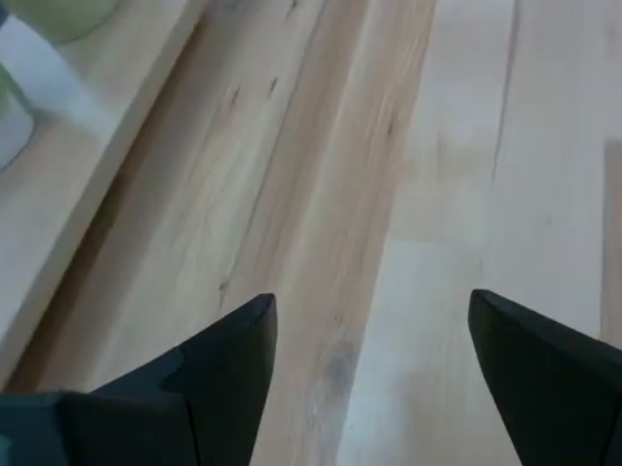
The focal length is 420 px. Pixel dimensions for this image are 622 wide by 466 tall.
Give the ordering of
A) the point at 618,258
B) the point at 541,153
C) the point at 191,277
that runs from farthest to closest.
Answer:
1. the point at 191,277
2. the point at 541,153
3. the point at 618,258

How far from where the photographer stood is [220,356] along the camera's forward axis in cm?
7.1

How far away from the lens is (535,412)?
0.244 feet

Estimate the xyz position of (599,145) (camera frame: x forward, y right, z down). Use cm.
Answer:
(17.7, 12.7, -3.9)

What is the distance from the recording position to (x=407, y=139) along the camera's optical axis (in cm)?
21.6

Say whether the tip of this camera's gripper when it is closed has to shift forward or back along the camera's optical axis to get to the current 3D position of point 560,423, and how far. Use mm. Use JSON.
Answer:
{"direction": "back", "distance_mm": 41}

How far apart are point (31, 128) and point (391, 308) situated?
9.16 inches

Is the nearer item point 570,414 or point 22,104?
point 570,414

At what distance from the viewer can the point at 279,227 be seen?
8.67 inches

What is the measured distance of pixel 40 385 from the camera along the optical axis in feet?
0.734

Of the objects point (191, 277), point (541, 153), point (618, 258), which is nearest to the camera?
point (618, 258)

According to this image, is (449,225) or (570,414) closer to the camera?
(570,414)

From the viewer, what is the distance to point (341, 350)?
179mm

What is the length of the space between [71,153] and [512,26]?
25.1 cm

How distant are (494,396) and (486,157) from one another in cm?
13.4

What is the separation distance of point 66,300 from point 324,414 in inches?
6.42

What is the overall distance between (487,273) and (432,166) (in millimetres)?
61

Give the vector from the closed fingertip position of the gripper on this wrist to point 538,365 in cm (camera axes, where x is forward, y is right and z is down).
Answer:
(-3.5, 2.5, 0.4)

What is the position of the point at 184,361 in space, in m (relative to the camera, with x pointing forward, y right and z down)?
(0.069, -0.021, 0.021)

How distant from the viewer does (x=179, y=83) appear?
30.9 centimetres

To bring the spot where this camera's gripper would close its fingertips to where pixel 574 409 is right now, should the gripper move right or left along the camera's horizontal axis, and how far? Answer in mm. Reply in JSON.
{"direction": "right", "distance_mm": 26}

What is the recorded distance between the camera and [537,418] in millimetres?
74

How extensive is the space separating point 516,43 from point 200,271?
208 millimetres

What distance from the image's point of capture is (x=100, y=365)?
0.727ft

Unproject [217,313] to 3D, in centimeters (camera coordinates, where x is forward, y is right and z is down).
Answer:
(21.0, -4.6, 4.0)

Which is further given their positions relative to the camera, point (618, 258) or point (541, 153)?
point (541, 153)

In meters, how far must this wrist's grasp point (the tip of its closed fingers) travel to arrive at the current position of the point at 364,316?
0.076
